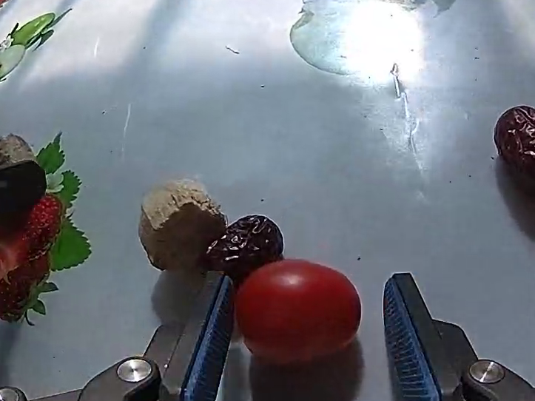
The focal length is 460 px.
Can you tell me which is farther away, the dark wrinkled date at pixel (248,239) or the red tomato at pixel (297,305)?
the dark wrinkled date
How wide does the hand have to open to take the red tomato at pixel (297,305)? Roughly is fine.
3 centimetres
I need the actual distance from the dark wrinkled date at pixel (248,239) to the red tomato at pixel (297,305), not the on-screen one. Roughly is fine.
3 centimetres
